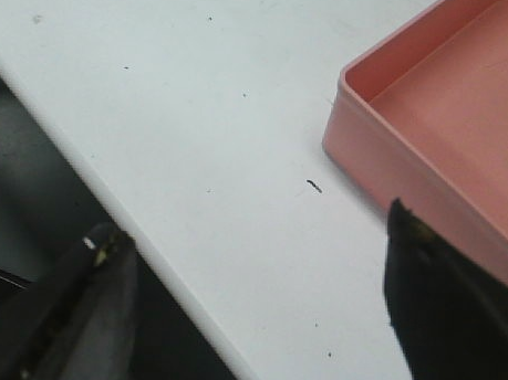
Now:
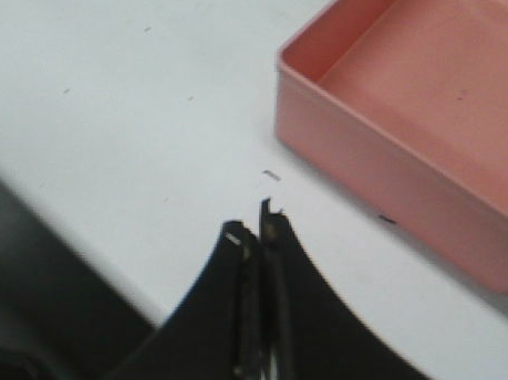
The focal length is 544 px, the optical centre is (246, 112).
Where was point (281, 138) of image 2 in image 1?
[329, 152]
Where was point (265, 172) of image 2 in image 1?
[308, 182]
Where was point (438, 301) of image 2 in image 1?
hidden
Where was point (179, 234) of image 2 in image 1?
[215, 230]
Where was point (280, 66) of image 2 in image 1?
[342, 85]
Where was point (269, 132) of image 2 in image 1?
[315, 142]
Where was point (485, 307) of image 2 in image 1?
hidden
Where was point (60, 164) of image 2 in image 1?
[109, 141]
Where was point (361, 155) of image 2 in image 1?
[408, 185]
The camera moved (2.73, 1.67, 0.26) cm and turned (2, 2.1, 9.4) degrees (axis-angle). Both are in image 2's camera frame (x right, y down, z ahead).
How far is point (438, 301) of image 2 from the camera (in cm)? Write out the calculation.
In image 1: hidden, so can't triangulate
Estimated depth ≈ 39.6 cm
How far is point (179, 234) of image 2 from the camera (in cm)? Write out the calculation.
In image 1: (215, 230)
Lens distortion: small
Without the rotation = (215, 230) rotated by (-2, -2.1, -9.4) degrees = (216, 255)
Shift in x = 216 − 179 = 37 px
Pixels from centre = 216 − 246 = -30 px
Depth = (focal length × move right − pixels from centre × move ahead) ÷ shift = (544 × 2.73 − (-30) × 0.26) ÷ 37 = (1485.12 − (-7.8)) ÷ 37 = 1492.92 ÷ 37 = 40.3 cm
